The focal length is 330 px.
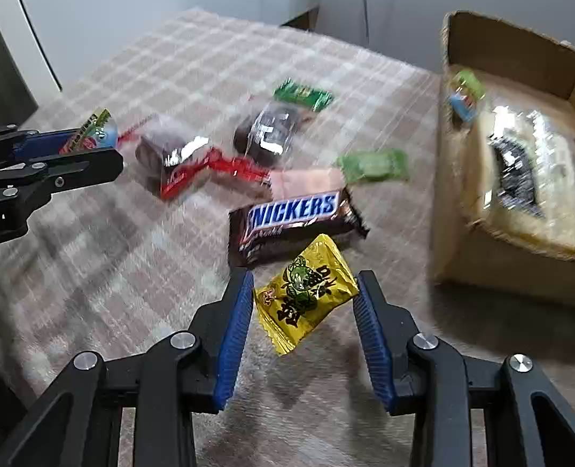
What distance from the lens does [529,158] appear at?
0.138 meters

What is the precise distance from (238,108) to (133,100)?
118mm

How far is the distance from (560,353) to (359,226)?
145 mm

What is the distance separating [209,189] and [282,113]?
7.3 centimetres

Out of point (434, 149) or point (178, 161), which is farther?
point (434, 149)

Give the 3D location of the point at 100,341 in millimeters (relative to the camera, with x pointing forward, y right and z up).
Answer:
(160, -106, -64)

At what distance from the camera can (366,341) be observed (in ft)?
0.322

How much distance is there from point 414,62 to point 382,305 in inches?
28.04

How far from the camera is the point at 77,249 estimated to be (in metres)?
0.193

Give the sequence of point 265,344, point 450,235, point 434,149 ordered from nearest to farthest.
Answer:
point 450,235, point 265,344, point 434,149

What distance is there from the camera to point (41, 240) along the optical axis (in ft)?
0.655

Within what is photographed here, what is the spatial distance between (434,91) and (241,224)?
0.208 metres

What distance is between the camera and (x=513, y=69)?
0.244 m

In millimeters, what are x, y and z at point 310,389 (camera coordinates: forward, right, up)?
(143, 10, -74)

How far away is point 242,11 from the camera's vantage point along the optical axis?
508 mm

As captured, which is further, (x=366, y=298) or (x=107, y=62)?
(x=107, y=62)

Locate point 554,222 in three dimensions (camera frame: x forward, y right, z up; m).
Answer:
(0.130, 0.139, 0.001)

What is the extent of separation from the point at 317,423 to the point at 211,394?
0.286ft

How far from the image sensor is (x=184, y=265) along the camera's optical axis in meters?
0.183

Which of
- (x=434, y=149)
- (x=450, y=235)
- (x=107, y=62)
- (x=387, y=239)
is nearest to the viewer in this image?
(x=450, y=235)

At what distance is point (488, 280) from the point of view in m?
0.136

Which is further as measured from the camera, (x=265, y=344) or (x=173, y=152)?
(x=173, y=152)

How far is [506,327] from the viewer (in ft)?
0.479
